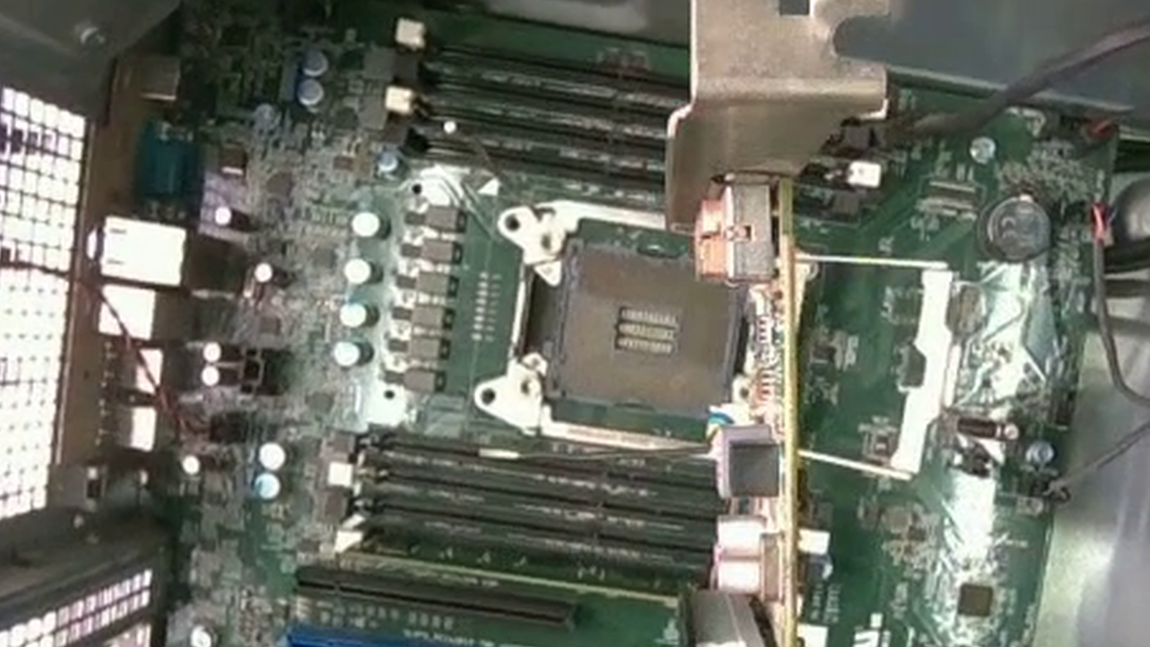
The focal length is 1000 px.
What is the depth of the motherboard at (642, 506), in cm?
32.9
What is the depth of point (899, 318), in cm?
32.9
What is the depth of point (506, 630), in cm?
33.0
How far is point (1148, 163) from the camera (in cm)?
34.1
